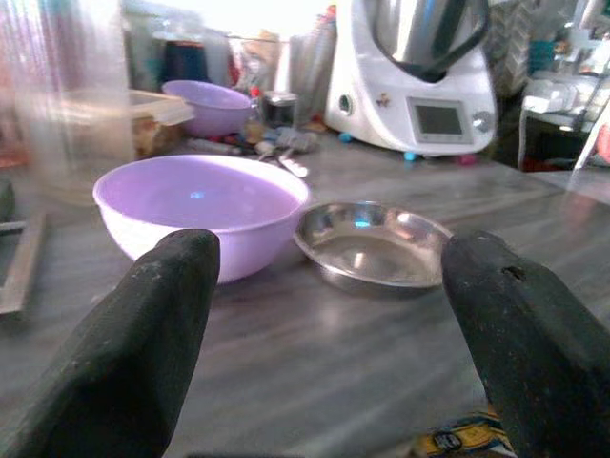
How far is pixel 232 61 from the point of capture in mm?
709

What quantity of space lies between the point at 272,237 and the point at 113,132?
22.0 centimetres

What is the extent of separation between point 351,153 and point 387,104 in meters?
0.097

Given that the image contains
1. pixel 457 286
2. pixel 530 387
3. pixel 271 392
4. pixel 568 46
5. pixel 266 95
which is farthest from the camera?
pixel 568 46

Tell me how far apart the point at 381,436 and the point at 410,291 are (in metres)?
0.106

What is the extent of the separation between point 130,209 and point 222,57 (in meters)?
0.536

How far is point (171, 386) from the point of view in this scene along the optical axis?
0.069 m

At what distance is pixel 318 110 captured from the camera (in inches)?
32.39

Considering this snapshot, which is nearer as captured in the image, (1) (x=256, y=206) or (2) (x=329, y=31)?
(1) (x=256, y=206)

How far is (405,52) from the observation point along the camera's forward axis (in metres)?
0.675

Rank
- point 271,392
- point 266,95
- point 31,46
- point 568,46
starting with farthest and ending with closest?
1. point 568,46
2. point 266,95
3. point 31,46
4. point 271,392

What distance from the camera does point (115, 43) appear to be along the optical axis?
1.084ft

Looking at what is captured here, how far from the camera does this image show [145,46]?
0.643 m

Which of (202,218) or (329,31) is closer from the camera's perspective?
(202,218)

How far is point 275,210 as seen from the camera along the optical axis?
1.009 ft

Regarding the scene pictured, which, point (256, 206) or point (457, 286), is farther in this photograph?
point (256, 206)

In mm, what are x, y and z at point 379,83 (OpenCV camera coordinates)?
(117, -240, 636)

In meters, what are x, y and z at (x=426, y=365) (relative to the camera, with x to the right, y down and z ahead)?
(0.070, 0.081, 0.229)

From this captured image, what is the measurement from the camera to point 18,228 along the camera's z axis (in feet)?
0.953

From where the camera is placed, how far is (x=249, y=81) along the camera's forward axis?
0.708 m

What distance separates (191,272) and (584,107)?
0.946m

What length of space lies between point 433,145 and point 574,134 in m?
0.407

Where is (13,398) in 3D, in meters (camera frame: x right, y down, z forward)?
(-0.137, 0.078, 0.178)
